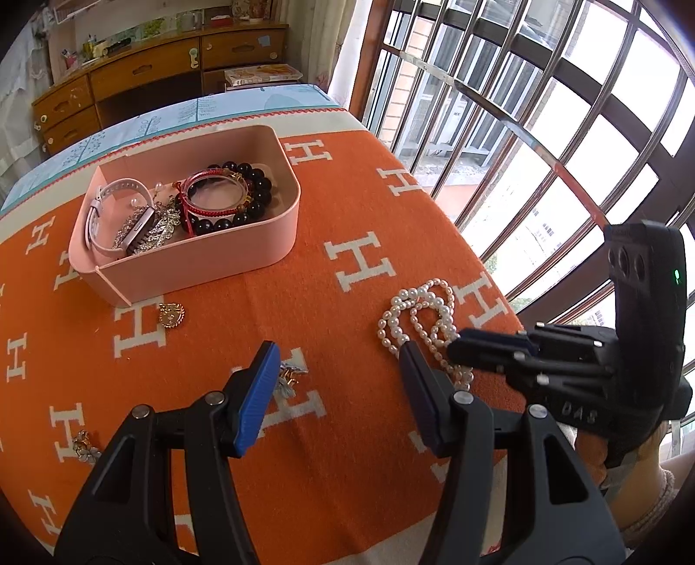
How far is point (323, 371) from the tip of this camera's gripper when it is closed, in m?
0.035

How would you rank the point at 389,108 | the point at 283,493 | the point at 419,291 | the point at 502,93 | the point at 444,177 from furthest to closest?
the point at 389,108, the point at 444,177, the point at 502,93, the point at 419,291, the point at 283,493

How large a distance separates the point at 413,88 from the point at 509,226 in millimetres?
486

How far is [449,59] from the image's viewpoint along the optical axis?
48.6cm

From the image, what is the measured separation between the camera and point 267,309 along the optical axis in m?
0.168

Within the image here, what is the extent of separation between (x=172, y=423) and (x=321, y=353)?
10.5cm

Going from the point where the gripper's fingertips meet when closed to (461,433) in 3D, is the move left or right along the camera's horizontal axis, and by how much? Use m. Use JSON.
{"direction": "right", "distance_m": 0.035}

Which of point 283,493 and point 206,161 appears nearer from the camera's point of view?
point 283,493

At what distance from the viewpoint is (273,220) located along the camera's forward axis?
15.0cm

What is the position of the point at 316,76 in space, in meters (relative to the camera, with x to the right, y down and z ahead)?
(-0.068, -0.562, 0.614)

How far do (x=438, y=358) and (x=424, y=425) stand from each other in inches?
3.85

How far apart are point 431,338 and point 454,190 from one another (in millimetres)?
1506

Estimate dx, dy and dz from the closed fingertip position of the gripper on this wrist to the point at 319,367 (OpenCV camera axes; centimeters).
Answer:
(-1.2, 2.3, 2.3)

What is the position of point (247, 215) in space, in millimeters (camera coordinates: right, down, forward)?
(-70, -43, 191)

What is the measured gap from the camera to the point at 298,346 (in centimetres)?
15.9

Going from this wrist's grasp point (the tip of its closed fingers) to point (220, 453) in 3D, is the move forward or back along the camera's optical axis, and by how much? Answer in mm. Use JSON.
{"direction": "back", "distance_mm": 79}

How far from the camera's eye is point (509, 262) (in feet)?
1.733

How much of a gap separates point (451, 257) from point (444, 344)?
8.7cm

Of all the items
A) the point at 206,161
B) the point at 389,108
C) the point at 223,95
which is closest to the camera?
the point at 206,161

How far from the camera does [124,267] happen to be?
0.392 ft

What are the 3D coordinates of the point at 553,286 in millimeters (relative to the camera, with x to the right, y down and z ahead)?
(455, 30, 433)

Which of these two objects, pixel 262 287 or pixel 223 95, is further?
pixel 223 95

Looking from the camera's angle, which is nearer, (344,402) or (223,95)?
(344,402)

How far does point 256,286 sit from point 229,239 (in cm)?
4.2

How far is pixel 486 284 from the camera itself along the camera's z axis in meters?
0.214

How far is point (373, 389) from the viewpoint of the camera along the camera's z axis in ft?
0.497

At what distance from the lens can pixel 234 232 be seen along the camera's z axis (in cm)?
14.2
